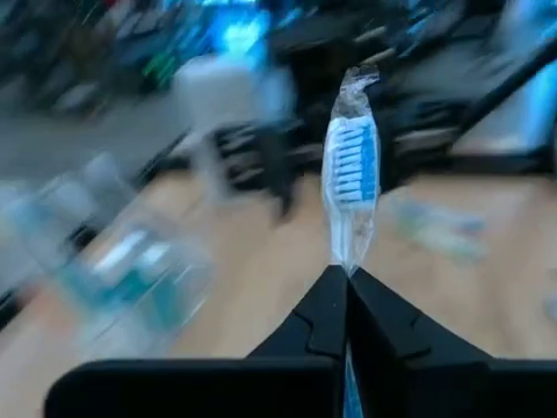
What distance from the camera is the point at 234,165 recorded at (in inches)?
12.28

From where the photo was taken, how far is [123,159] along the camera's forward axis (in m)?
3.098

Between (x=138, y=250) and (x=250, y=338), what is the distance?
14.5 centimetres

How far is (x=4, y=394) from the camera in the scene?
370 mm

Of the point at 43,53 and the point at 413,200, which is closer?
the point at 413,200

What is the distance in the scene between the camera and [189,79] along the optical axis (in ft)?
1.794

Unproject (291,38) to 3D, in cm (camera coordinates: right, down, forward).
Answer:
(1.0, -11.6, 25.7)

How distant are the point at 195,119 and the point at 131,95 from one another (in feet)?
14.020

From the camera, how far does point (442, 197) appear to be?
1.923ft

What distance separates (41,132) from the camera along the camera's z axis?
3796 millimetres

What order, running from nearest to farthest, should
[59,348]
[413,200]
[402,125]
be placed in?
[402,125]
[59,348]
[413,200]

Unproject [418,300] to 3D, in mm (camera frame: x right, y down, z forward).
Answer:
(158, 103, 412)

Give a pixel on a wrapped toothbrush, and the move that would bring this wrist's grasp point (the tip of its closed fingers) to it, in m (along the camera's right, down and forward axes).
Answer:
[352,163], offset (0.004, -0.034, 0.007)

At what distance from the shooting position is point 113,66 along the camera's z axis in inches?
166.65

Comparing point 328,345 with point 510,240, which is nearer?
point 328,345

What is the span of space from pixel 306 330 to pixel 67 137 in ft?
13.583

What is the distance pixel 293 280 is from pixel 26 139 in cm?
403.8

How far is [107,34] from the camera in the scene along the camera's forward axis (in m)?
4.099
